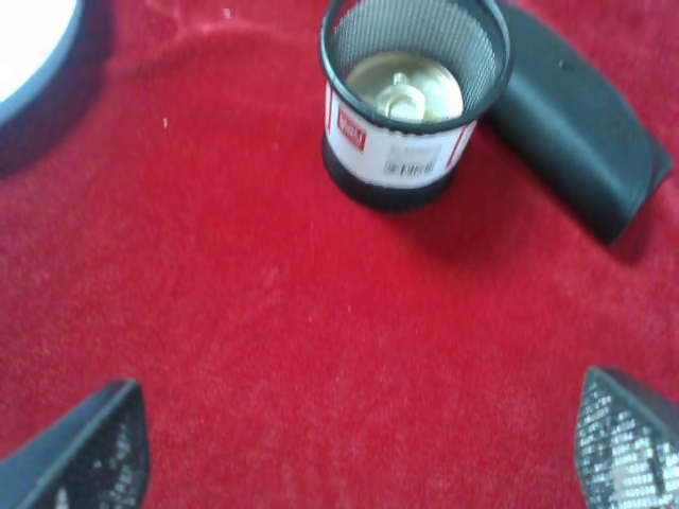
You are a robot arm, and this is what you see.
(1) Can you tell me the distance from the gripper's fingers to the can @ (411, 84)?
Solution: Approx. 26.2 centimeters
